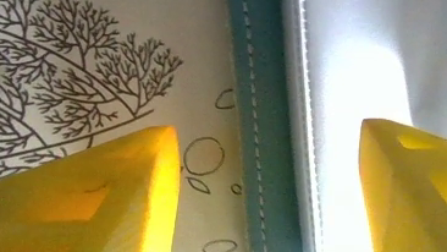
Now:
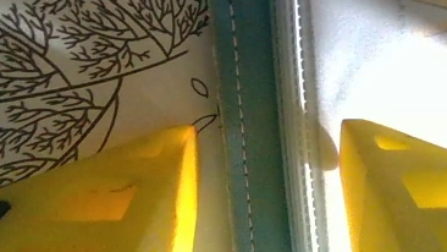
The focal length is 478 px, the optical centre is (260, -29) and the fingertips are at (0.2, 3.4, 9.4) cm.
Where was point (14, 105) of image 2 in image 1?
out of view
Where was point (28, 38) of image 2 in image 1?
[7, 105]
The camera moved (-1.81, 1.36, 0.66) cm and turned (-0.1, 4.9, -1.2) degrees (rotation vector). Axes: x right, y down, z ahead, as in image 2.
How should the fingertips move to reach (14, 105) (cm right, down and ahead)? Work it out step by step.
In image 1: out of view, so can't triangulate
Estimated depth ≈ 8.1 cm
Right of the camera = (x - centre x) · depth / focal length = (14 - 260) · 8.1 / 478 = -4.2 cm
Down from the camera = (y - centre y) · depth / focal length = (105 - (-29)) · 8.1 / 478 = 2.3 cm
Offset = (right, down, depth) - fingertips = (-4.2, 2.3, 8.1) - (0.2, 3.4, 9.4) = (-4.4, -1.1, -1.3) cm
Would the fingertips close on that exact spot? maybe
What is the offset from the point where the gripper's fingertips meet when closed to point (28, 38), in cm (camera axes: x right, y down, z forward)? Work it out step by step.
In image 1: (7, 105)
Lens distortion: small
With the camera's turn undone = (7, 105) rotated by (0.1, -4.9, 1.2) degrees = (-51, 105)
Parallax in x = -51 - 28 = -79 px
Pixels from centre = -51 - 260 = -311 px
Depth = (focal length · move right - pixels from centre · move ahead) / parallax = (478 · (-1.81) - (-311) · 0.66) / (-79) = (-865.18 - (-205.26)) / (-79) = -659.92 / (-79) = 8.4 cm
Right of the camera = (x - centre x) · depth / focal length = (28 - 260) · 8.4 / 478 = -4.1 cm
Down from the camera = (y - centre y) · depth / focal length = (38 - (-29)) · 8.4 / 478 = 1.2 cm
Offset = (right, down, depth) - fingertips = (-4.1, 1.2, 8.4) - (0.2, 3.4, 9.4) = (-4.3, -2.2, -1.0) cm
Would the fingertips close on that exact spot? no
